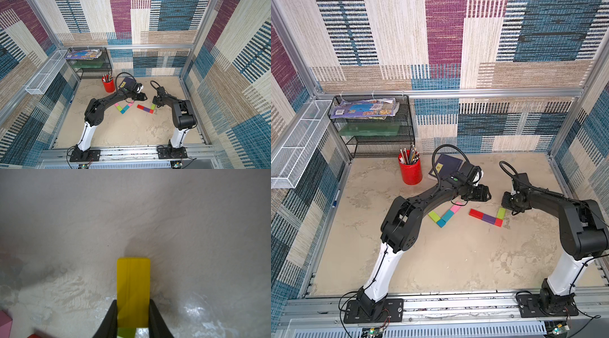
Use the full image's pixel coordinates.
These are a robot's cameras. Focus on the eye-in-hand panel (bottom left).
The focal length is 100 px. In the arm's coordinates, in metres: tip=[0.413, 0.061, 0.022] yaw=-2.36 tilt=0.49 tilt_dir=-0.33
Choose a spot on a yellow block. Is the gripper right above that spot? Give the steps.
Yellow block: pixel (133, 280)
Going straight down, the gripper lands at: (134, 307)
Error right in the image: about 0.001 m
Error up in the image: about 0.028 m
Image right, in the arm's axes = (cos(yaw), sin(yaw)) = (cos(-2.36), sin(-2.36)) = (-0.710, -0.704)
Image up, in the arm's axes = (-sin(yaw), cos(yaw)) = (0.704, -0.710)
Move = error right * image right + error up * image up = 0.001 * (-0.710, -0.704) + 0.028 * (0.704, -0.710) = (0.019, -0.021) m
Target = tip + move = (0.413, 0.061) + (0.019, -0.021) = (0.432, 0.040) m
Distance to move = sqrt(0.019^2 + (-0.021)^2) = 0.028 m
Lined up (within 0.02 m)? 0.028 >= 0.02, so no
